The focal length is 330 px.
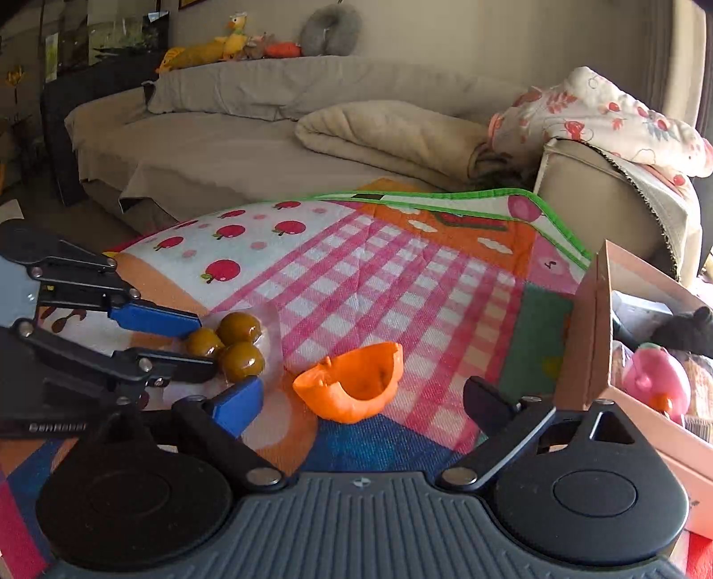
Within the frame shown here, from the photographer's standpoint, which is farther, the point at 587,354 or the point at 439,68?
the point at 439,68

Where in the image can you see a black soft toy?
[689, 332]

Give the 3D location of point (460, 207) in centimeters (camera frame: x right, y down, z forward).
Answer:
(12.5, -11.6, 39.6)

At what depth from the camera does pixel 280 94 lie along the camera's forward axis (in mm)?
1159

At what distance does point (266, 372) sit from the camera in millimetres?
188

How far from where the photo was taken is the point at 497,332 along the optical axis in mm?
234

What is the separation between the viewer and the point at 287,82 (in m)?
1.124

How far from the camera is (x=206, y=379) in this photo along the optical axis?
0.173 m

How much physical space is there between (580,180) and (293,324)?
368 mm

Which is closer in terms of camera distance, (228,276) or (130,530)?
(130,530)

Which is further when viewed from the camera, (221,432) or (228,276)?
(228,276)

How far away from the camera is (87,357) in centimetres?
10.4

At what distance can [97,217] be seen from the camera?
126.1cm

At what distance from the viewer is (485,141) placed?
0.581 meters

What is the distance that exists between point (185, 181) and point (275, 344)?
29.86 inches

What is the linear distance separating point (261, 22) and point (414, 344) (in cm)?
189.8

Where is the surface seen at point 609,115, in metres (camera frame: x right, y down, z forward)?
(0.358, -0.266, 0.322)

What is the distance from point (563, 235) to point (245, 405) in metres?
0.409

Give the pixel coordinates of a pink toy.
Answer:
(655, 379)
